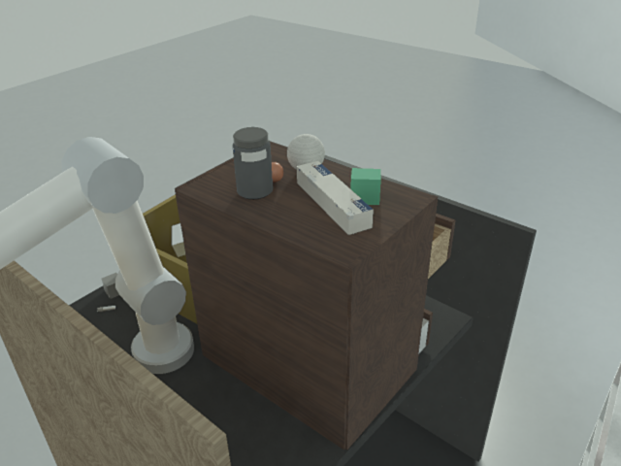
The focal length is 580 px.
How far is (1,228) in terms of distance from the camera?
93.6cm

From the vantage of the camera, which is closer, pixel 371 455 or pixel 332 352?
pixel 332 352

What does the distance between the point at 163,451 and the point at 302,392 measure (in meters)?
0.313

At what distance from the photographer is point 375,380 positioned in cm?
109.3

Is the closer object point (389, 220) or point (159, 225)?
point (389, 220)

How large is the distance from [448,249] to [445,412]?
103.9 centimetres

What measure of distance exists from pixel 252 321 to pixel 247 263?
141mm

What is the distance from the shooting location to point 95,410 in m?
1.046

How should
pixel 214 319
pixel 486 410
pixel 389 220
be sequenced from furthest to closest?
pixel 486 410 → pixel 214 319 → pixel 389 220

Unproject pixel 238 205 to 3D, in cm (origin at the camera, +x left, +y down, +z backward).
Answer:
(12.8, -4.9, -101.7)

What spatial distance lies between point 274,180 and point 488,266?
32.74 inches

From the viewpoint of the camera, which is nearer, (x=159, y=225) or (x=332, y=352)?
(x=332, y=352)

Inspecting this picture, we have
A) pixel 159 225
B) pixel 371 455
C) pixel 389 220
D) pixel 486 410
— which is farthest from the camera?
pixel 371 455

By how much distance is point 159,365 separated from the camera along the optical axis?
1.246 m

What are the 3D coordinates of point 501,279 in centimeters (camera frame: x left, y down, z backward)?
(-52.8, 12.8, -163.8)

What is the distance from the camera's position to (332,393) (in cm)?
104.2

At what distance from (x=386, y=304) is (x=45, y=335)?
630 mm

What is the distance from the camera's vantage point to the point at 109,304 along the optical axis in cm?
146.0

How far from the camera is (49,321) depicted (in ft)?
3.240

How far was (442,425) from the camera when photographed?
2.089 meters

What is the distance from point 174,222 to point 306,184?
2.188 ft

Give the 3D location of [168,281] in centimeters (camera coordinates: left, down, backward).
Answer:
(28.8, 9.7, -116.3)

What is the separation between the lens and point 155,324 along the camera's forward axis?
118.9 cm
